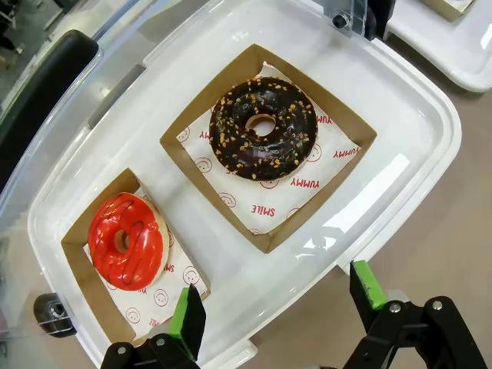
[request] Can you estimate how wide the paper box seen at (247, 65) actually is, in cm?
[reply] Around 14.6 centimetres, I'd say.
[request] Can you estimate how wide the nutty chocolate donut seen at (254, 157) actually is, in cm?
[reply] Around 9.0 centimetres, I'd say.
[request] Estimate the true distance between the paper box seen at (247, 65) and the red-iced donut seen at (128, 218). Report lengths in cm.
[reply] About 17.8 centimetres, straight-line.
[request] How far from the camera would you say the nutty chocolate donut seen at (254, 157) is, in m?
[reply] 0.217 metres or so.
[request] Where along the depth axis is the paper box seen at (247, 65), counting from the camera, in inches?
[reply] 9.5 inches.
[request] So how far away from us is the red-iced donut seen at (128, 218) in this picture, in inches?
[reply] Roughly 9.4 inches.
